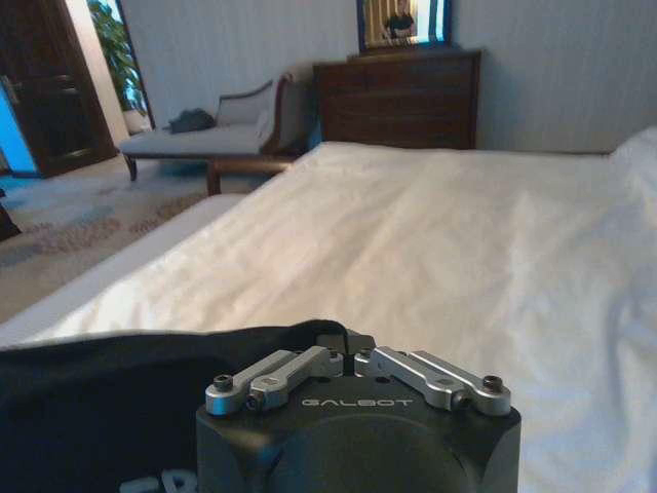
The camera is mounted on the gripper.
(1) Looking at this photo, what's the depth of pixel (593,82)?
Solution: Roughly 106.4in.
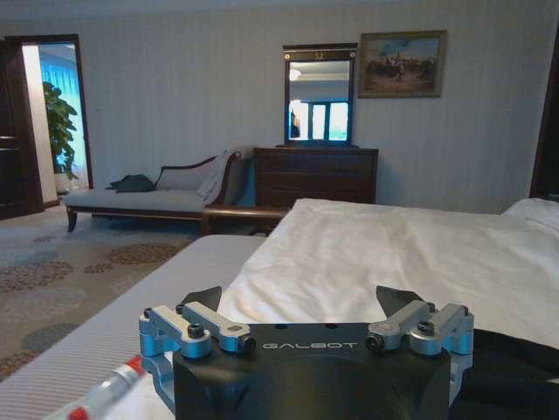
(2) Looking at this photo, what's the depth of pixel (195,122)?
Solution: Roughly 146.3in.
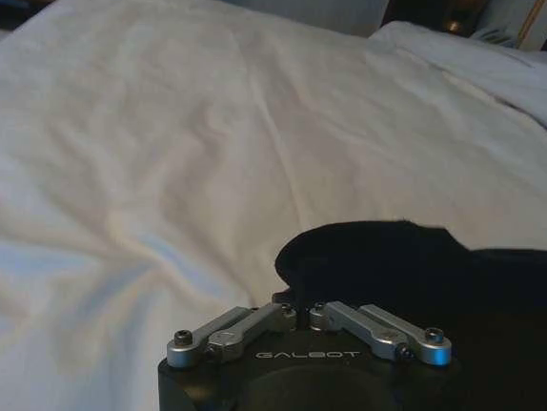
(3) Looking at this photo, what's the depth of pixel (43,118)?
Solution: Roughly 15.4in.
